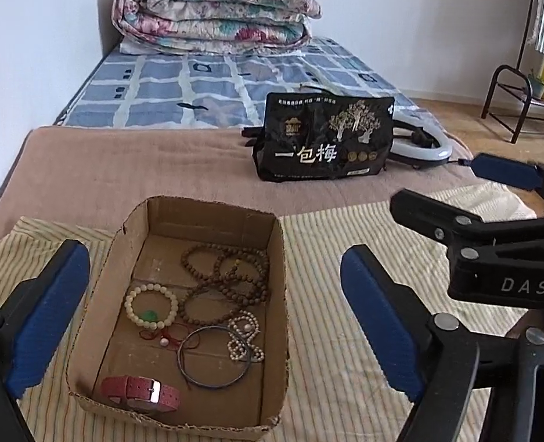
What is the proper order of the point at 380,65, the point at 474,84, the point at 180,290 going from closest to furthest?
the point at 180,290 < the point at 380,65 < the point at 474,84

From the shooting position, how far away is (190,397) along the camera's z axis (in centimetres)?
30.1

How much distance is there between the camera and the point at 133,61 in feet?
3.396

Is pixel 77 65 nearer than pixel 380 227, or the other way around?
pixel 380 227

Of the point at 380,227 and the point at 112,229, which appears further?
the point at 380,227

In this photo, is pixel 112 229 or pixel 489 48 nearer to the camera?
pixel 112 229

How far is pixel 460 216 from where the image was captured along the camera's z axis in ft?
0.487

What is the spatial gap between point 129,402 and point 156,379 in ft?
0.179

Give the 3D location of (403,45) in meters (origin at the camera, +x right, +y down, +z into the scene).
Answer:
(0.797, -0.951, 1.783)

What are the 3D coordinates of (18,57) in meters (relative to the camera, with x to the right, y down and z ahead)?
(-0.444, -0.275, 0.467)

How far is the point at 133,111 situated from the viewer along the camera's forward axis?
2.438 feet

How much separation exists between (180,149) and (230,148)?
0.301 feet

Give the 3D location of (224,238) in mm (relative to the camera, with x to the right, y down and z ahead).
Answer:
(-59, 22, 448)

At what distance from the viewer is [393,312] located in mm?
93

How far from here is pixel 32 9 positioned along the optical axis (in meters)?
0.480

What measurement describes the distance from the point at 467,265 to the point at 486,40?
8.139ft

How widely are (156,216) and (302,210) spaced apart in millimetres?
221

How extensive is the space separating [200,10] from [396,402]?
1.207 meters

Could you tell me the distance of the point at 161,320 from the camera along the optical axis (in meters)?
0.356

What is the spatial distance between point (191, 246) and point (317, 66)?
985 mm

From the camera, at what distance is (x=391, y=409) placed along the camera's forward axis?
0.318 meters

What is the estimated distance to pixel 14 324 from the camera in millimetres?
72

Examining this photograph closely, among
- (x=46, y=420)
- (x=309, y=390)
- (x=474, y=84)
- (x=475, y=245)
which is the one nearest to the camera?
(x=475, y=245)
